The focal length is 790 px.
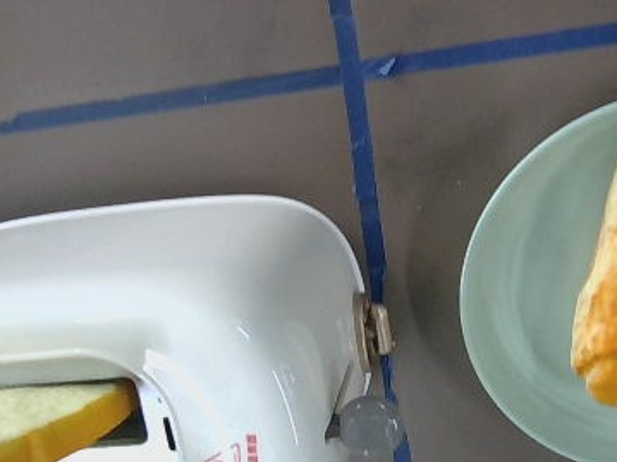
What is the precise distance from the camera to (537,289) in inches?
15.73

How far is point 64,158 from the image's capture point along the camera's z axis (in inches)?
16.76

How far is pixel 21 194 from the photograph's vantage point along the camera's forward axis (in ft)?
1.429

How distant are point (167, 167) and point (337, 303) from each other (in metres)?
0.129

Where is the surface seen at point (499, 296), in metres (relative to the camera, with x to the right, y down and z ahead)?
(0.097, 0.033, 0.398)

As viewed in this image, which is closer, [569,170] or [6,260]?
[6,260]

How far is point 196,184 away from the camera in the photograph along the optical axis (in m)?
0.418

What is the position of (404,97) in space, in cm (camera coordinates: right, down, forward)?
(4.7, -6.5, 38.9)

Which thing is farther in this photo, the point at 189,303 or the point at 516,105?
the point at 516,105

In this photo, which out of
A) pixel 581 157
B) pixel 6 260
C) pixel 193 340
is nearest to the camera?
pixel 193 340

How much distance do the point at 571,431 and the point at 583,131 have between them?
6.20 inches

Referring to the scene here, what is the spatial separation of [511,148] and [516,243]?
0.153 feet

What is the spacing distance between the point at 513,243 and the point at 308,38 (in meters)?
0.141

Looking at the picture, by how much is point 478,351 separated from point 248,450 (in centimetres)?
16.6

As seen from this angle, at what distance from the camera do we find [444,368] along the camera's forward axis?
0.426 m

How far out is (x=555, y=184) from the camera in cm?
38.0

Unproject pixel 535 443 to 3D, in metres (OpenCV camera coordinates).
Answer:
(0.126, 0.118, 0.430)

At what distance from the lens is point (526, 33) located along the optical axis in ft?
1.221

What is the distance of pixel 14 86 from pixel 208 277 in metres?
0.198

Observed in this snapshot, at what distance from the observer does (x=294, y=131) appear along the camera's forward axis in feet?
1.320

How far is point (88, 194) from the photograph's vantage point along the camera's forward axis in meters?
0.429

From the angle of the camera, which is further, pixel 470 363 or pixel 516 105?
pixel 470 363

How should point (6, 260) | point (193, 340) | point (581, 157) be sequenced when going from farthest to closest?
1. point (581, 157)
2. point (6, 260)
3. point (193, 340)
